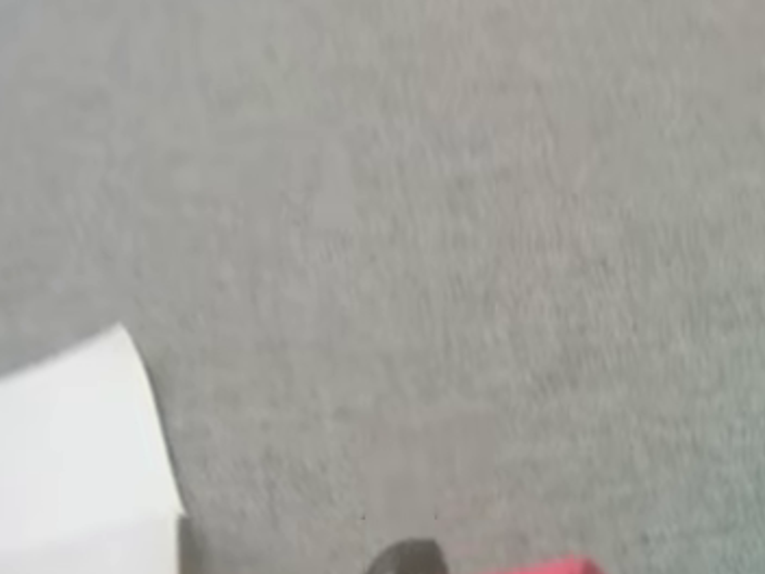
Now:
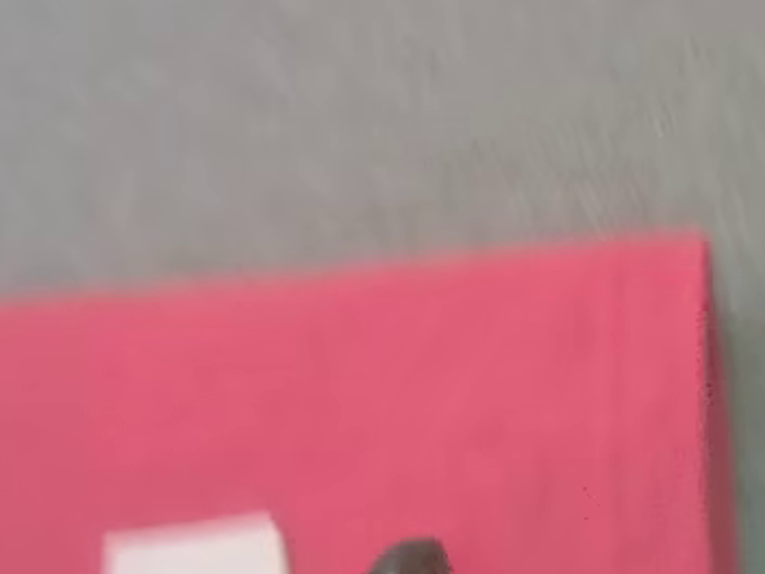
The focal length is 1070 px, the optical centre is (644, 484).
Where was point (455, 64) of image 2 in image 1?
[328, 468]
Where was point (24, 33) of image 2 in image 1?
out of view
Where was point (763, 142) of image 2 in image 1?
out of view
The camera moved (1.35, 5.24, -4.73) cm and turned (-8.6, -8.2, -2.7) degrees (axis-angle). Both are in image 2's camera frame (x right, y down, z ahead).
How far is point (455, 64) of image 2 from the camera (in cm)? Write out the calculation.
Same point in image 1: (328, 468)
Lens distortion: small
Corrected for the turn = (328, 468) rotated by (8.6, 8.2, 2.7) degrees = (491, 297)
Shift in y = 297 - 64 = 233 px
Pixels from centre = 297 - 484 = -187 px
Depth = (focal length * move down - pixels from centre * move ahead) / shift = (1070 * 5.24 - (-187) * (-4.73)) / 233 = (5606.8 - 884.51) / 233 = 4722.29 / 233 = 20.3 cm
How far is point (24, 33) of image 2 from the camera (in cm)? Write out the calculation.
Same point in image 1: out of view, so can't triangulate
Depth by eye ~ 21.4 cm
